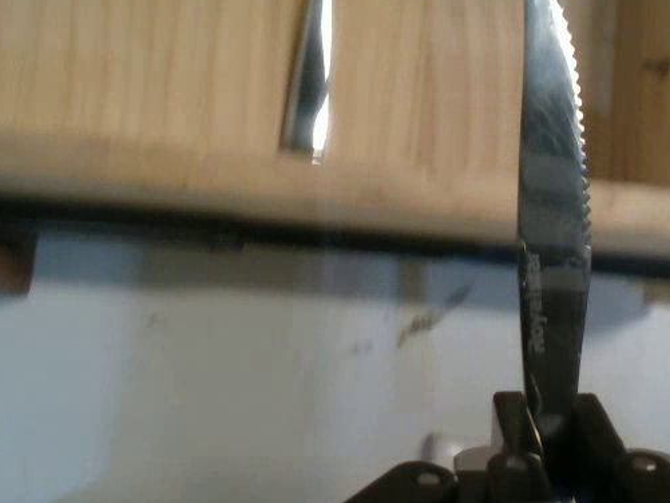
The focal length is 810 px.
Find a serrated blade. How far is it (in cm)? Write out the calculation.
Pixel: (552, 173)
Endpoints: (519, 221), (587, 221)
Apparent span = 587 - 519 = 68 px
True span ~ 1.4 cm
Depth = focal length * true span / apparent span = 810 * 1.4 / 68 = 16.7 cm
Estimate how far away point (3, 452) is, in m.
0.37
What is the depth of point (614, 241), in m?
0.32
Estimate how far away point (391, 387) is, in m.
0.39
